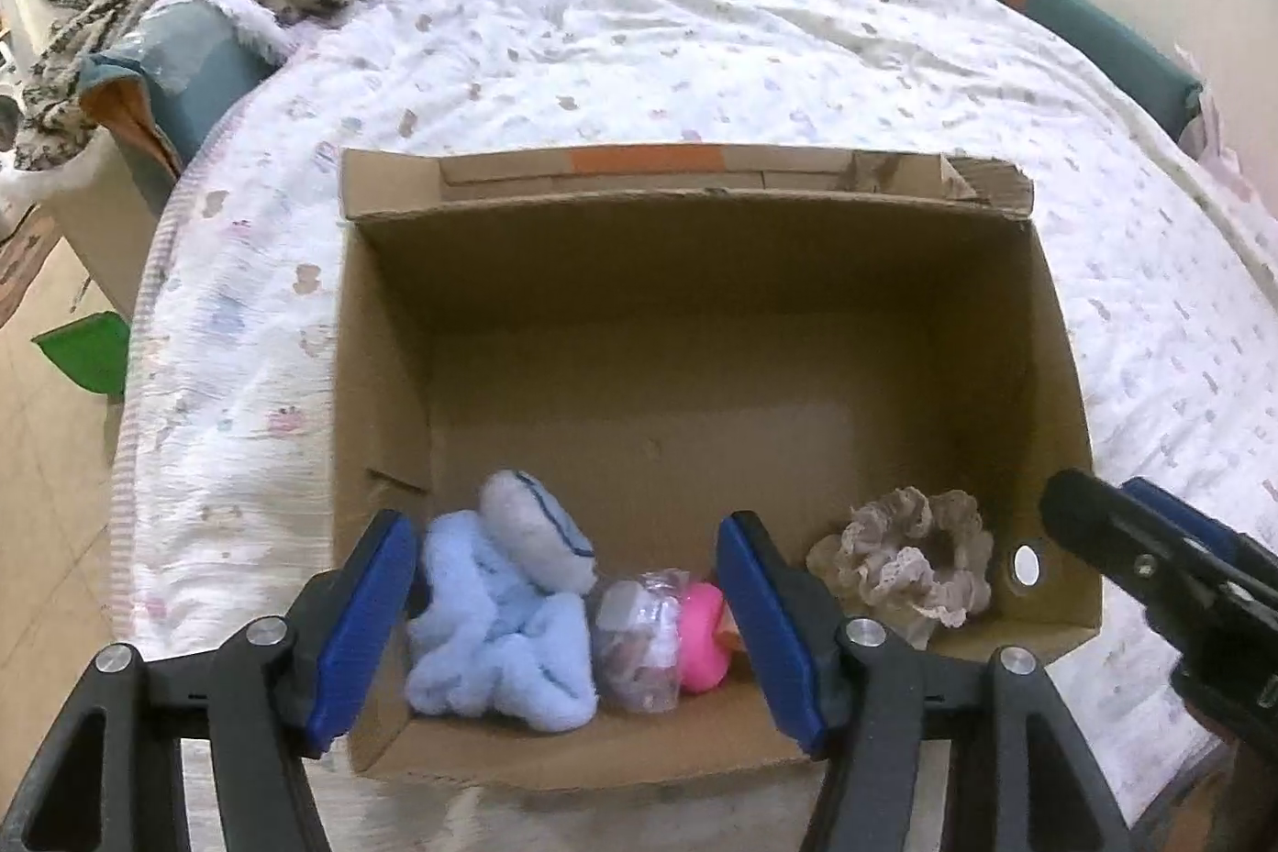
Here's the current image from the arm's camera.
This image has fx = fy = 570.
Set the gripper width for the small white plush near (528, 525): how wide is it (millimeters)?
Around 27 mm across.
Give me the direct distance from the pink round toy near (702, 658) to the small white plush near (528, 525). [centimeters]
8.6 cm
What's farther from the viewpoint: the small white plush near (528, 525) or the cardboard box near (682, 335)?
I'd go with the cardboard box.
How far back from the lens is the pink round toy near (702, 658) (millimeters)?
It's about 193 mm away.
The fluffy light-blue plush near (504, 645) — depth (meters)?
I'd estimate 0.180 m.
